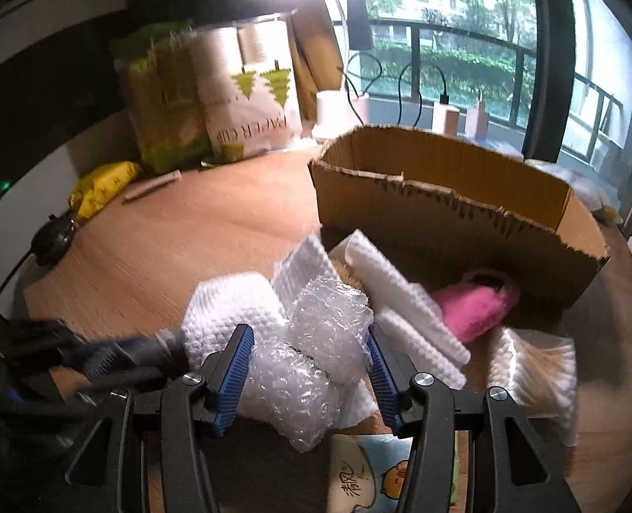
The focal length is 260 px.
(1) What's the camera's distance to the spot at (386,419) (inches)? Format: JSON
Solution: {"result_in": 2.8}
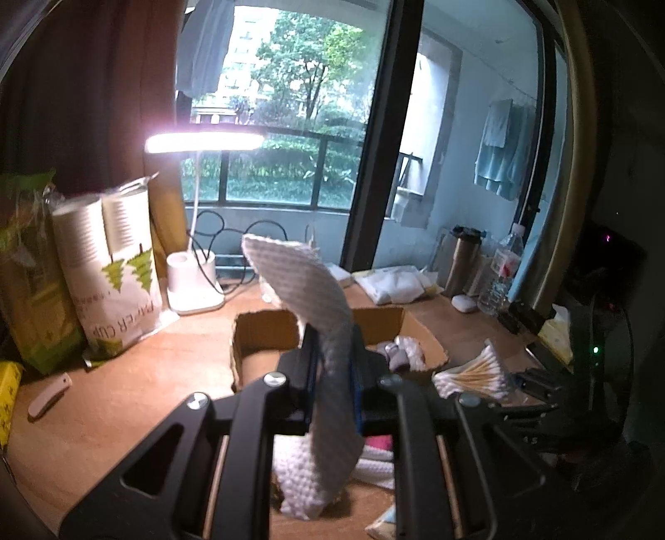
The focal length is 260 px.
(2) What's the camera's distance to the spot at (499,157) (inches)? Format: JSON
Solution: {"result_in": 56.5}
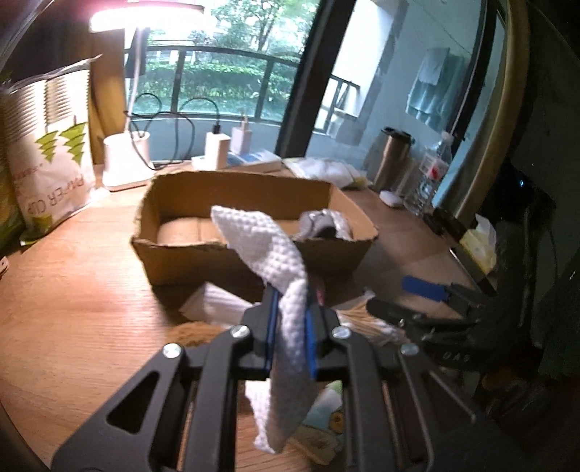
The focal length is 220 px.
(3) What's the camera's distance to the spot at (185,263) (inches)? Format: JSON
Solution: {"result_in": 7.1}
